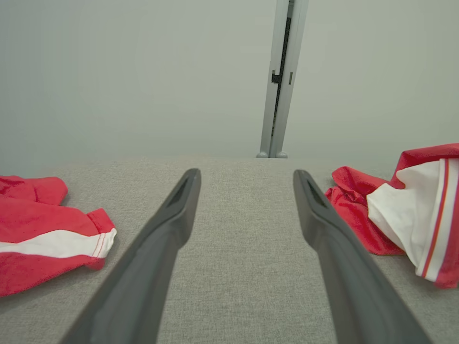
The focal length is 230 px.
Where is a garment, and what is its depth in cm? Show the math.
Pixel: (430, 215)
Opposite edges: (422, 148), (448, 287)
Span in pixels = sqrt((448 - 422)**2 + (287 - 148)**2) = 141 px
Physical span ~ 15.2 cm
Distance from the camera = focal length * physical span / span in pixels = 230 * 15.2 / 141 = 24.8 cm
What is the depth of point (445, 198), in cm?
21.6
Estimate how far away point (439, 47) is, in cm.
67.1
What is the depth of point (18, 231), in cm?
23.6
